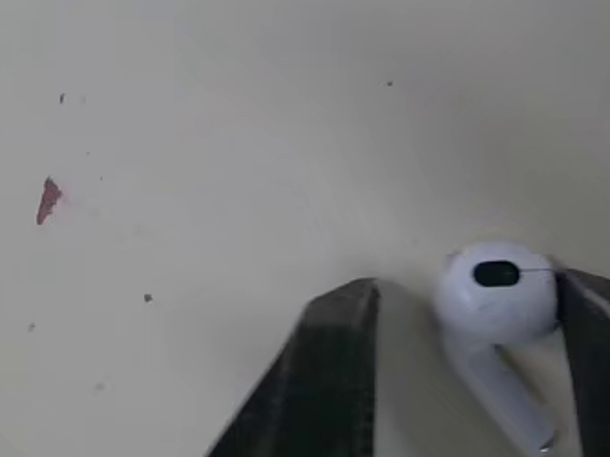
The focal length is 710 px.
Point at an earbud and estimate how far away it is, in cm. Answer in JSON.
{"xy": [499, 287], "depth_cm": 10.0}
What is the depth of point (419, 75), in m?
0.105
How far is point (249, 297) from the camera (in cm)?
10.9
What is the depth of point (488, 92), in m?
0.104
